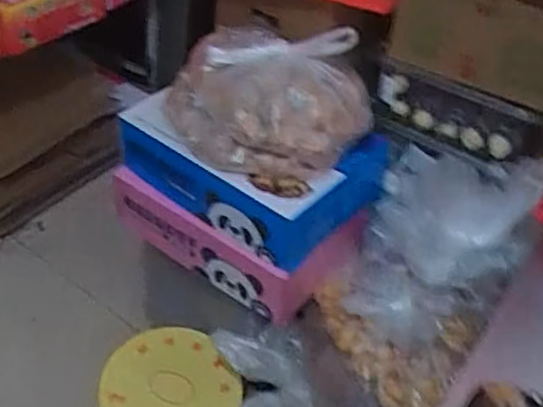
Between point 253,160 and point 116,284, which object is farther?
point 116,284

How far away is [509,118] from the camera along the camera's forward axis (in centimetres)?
109.5

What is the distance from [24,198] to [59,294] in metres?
0.28

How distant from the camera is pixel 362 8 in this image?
1.06m

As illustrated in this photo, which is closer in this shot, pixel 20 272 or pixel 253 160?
pixel 253 160

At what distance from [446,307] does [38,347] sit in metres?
1.06

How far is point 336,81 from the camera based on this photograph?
3.442ft

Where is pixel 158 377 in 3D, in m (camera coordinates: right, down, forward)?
(-0.215, 0.327, 1.322)

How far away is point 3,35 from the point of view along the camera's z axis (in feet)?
4.76

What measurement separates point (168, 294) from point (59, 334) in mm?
286

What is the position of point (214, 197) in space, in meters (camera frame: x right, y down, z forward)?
(-0.093, -0.010, 1.119)

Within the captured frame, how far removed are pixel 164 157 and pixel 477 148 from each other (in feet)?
1.71

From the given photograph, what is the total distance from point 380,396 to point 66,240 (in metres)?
1.04

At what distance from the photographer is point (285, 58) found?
1.05m

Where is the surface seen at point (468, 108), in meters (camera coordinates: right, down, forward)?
(0.317, -0.153, 1.117)

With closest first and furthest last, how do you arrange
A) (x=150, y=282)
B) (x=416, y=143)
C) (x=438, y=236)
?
(x=438, y=236) < (x=416, y=143) < (x=150, y=282)

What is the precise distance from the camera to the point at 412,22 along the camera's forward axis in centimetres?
104.7

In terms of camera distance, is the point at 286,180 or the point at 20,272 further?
the point at 20,272

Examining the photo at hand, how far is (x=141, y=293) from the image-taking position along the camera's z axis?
175.8cm

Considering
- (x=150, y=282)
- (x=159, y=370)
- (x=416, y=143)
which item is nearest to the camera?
(x=416, y=143)

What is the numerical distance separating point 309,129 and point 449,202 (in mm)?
236

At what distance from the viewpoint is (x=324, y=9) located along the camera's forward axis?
3.582 feet

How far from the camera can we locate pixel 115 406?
1.27 metres
